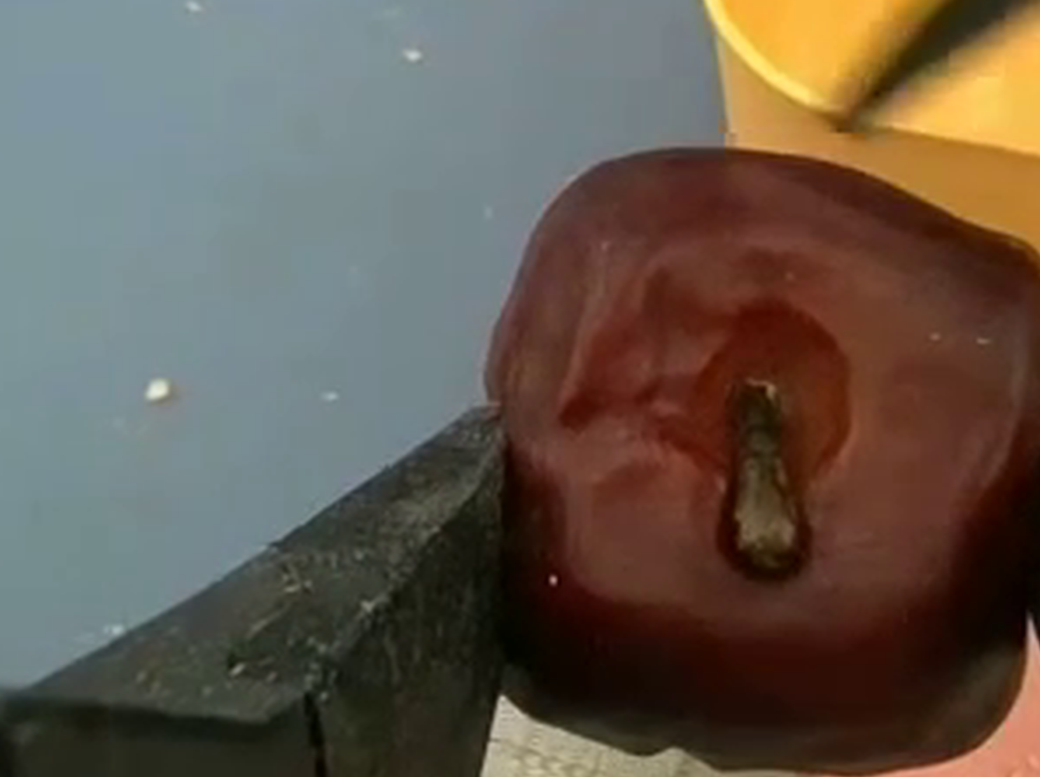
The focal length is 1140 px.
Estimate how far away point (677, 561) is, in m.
0.094
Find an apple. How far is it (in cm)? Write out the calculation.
Pixel: (768, 453)
Endpoints: (726, 768), (797, 160)
Apparent size = sqrt((797 - 726)^2 + (768 - 160)^2) = 612 px
Actual size ≈ 5.5 cm
Distance = focal length * actual size / apparent size = 1140 * 5.5 / 612 = 10.2 cm
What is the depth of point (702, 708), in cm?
9.5
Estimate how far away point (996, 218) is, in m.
0.184
